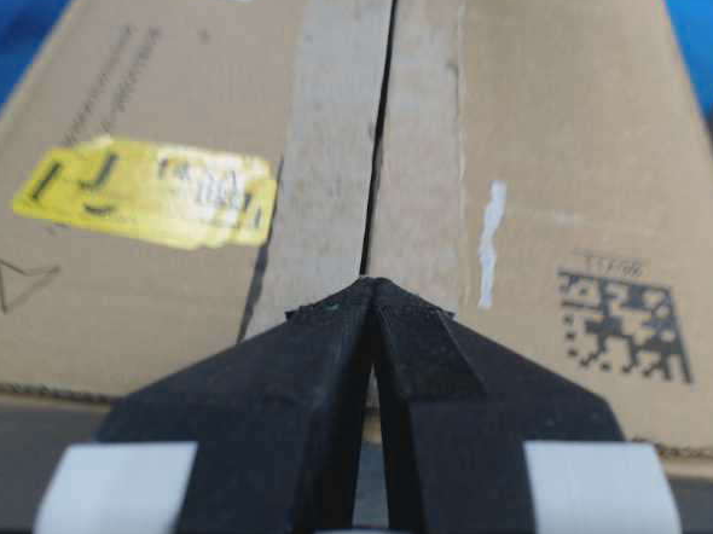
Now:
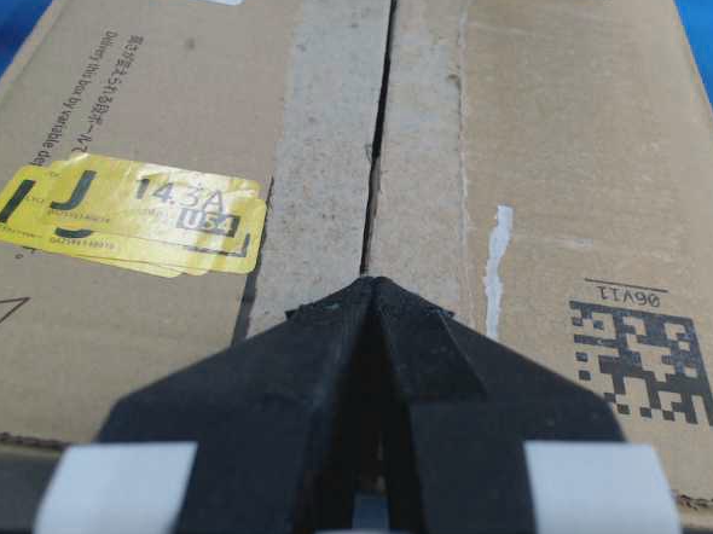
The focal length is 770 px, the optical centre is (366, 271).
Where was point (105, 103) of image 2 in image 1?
[127, 91]
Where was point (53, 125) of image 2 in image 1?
[79, 111]
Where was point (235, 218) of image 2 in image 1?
[247, 195]
